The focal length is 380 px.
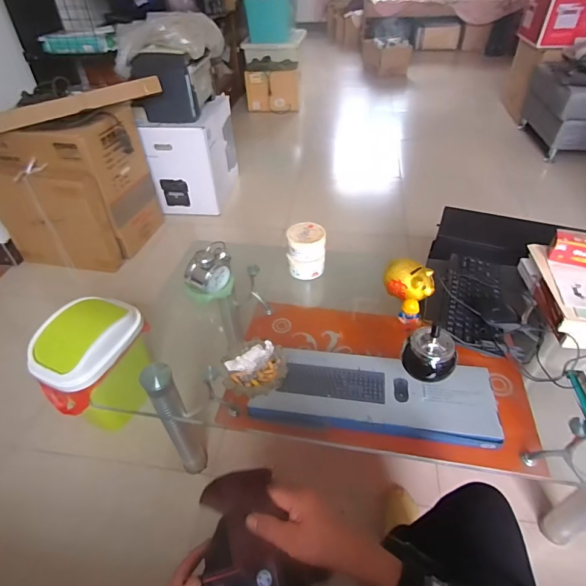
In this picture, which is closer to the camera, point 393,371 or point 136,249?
point 393,371

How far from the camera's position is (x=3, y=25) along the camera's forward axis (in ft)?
5.961

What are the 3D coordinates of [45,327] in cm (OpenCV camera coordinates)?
(-69.5, 9.7, 106.2)

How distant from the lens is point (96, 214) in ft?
5.643

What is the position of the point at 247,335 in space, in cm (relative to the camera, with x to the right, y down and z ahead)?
(-14.7, 13.9, 123.6)

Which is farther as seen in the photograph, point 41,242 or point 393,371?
point 41,242

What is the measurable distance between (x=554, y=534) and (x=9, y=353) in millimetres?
2229

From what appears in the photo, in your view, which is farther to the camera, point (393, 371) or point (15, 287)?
point (15, 287)

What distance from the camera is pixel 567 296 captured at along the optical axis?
831 mm

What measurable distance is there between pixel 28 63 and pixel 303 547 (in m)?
2.533

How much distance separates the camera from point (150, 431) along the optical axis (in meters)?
1.199

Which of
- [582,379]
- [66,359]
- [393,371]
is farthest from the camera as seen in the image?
[66,359]

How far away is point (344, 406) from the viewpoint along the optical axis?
2.846ft

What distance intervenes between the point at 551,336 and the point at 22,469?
1591 mm

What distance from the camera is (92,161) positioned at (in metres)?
1.598

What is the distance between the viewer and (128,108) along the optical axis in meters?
1.787

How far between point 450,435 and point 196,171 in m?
1.762

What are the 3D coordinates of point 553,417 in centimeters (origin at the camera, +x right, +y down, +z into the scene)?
(75.6, 36.0, 109.9)

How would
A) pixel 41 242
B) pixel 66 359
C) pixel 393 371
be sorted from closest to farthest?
pixel 393 371 → pixel 66 359 → pixel 41 242

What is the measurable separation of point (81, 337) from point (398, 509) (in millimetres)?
986

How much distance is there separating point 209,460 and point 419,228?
1.490m

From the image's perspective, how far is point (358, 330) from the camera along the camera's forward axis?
42.32 inches

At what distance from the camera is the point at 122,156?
1745 millimetres
